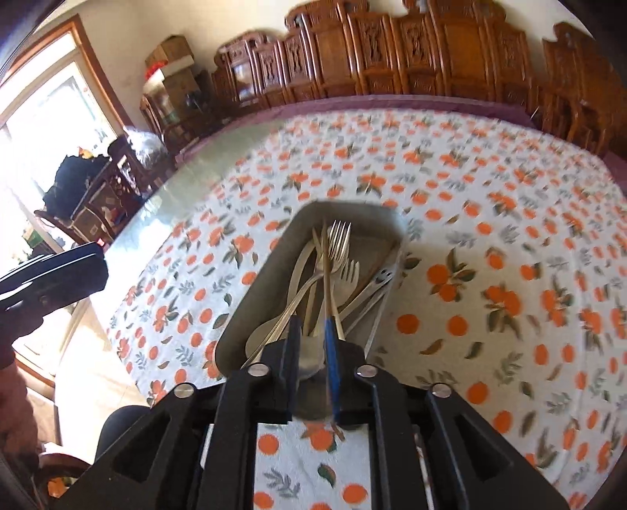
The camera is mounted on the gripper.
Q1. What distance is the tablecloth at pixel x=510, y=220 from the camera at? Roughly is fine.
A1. 9 in

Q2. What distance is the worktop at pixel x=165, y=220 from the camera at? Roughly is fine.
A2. 20 in

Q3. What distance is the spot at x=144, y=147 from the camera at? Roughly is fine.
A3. 53 in

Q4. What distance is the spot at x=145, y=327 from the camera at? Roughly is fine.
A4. 12 in

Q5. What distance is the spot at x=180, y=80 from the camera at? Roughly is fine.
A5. 50 in

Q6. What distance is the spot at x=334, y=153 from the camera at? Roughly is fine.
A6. 17 in

